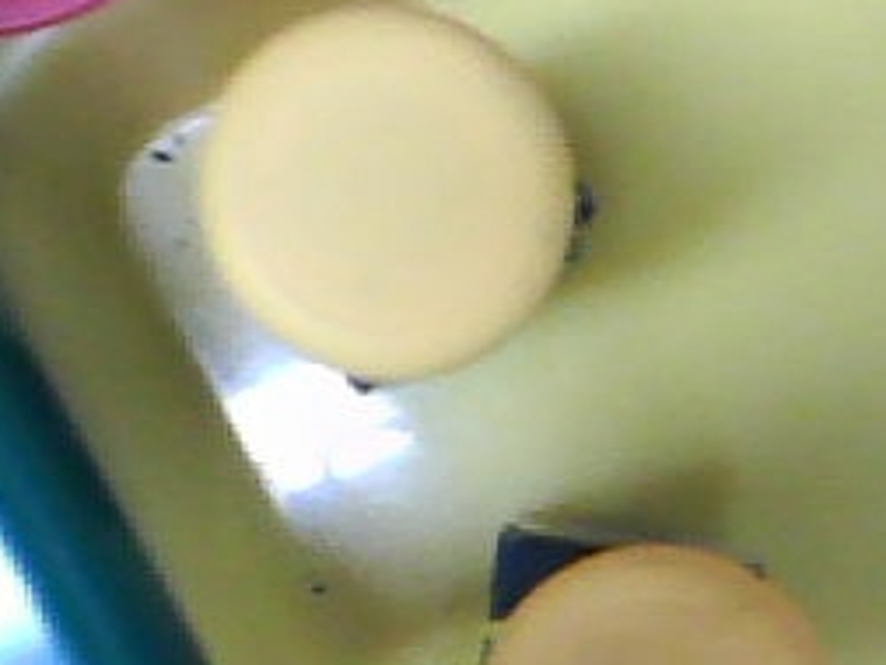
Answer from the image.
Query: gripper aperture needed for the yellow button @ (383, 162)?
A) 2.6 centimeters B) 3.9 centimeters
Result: B) 3.9 centimeters
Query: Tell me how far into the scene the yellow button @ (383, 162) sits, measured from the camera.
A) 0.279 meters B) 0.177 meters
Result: B) 0.177 meters
